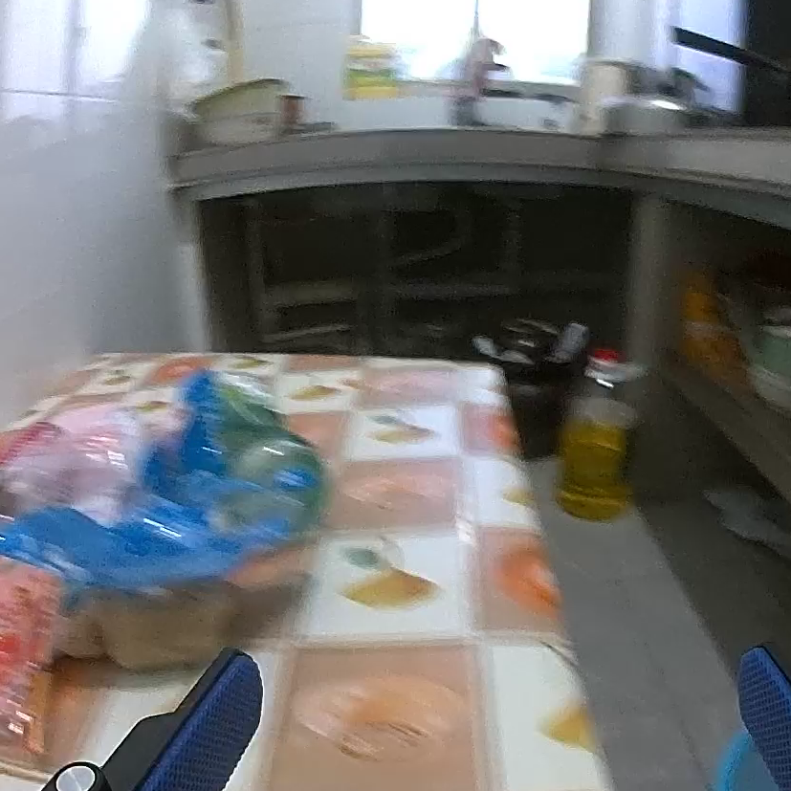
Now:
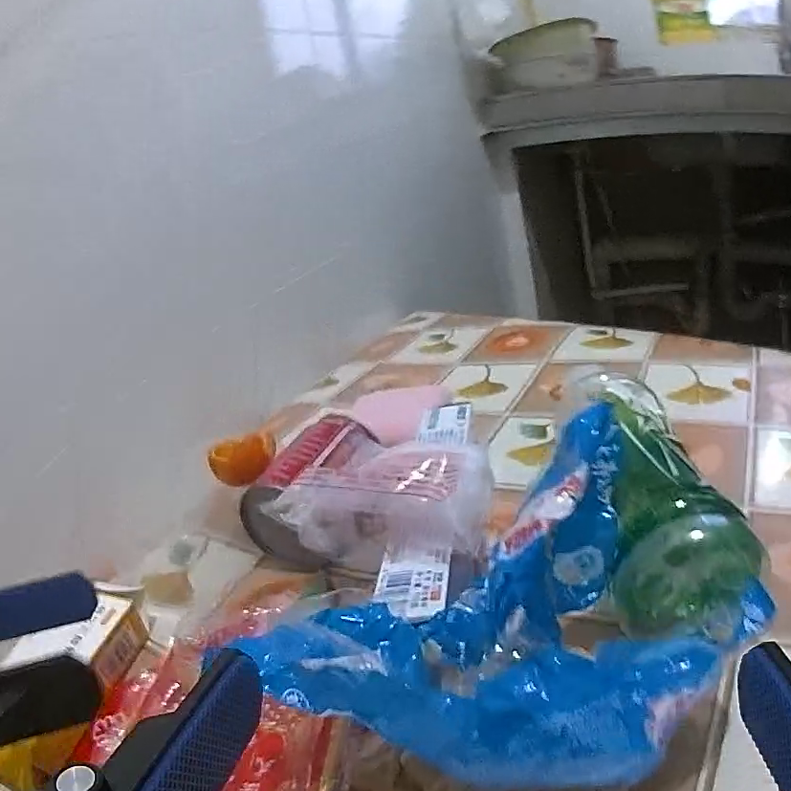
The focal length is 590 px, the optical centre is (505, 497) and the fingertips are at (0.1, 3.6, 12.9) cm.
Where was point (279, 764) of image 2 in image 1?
[15, 654]
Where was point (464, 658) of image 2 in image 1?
[129, 545]
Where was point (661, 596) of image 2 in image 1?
[252, 498]
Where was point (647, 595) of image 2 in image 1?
[242, 498]
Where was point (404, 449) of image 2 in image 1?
[88, 429]
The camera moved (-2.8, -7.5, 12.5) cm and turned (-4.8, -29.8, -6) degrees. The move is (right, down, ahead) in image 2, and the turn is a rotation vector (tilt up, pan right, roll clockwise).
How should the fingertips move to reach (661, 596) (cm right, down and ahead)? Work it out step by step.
Same point in image 1: (252, 498)
Lens distortion: noticeable, but triangulation still works here
Corrected for the turn = (252, 498) rotated by (4.8, 29.8, 6) degrees = (576, 440)
Disparity in y = 440 - 596 = -156 px
Pixels from centre = 440 - 497 = -57 px
Depth = (focal length * move down - pixels from centre * move ahead) / disparity = (590 * (-7.5) - (-57) * 12.5) / (-156) = (-4425 - (-712.5)) / (-156) = -3712.5 / (-156) = 23.8 cm
Right of the camera ≈ 6.5 cm
Down from the camera ≈ 4.1 cm
Offset = (right, down, depth) - fingertips = (6.5, 4.1, 23.8) - (0.1, 3.6, 12.9) = (6.4, 0.5, 10.9) cm
Between the fingers? no
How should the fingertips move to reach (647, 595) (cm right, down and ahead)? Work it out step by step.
Same point in image 1: (242, 498)
Lens distortion: noticeable, but triangulation still works here
Corrected for the turn = (242, 498) rotated by (4.8, 29.8, 6) degrees = (568, 440)
Disparity in y = 440 - 595 = -155 px
Pixels from centre = 440 - 497 = -57 px
Depth = (focal length * move down - pixels from centre * move ahead) / disparity = (590 * (-7.5) - (-57) * 12.5) / (-155) = (-4425 - (-712.5)) / (-155) = -3712.5 / (-155) = 24.0 cm
Right of the camera ≈ 5.9 cm
Down from the camera ≈ 4.1 cm
Offset = (right, down, depth) - fingertips = (5.9, 4.1, 24.0) - (0.1, 3.6, 12.9) = (5.8, 0.5, 11.1) cm
Between the fingers? no
